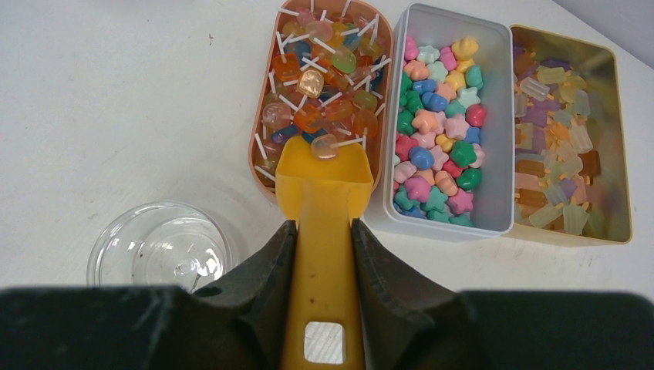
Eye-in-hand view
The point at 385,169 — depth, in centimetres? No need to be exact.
25 cm
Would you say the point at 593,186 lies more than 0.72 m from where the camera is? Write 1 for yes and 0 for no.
0
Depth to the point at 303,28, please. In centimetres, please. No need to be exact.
28 cm
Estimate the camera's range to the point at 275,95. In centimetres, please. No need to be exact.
26 cm
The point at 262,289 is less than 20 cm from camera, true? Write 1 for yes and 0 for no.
1
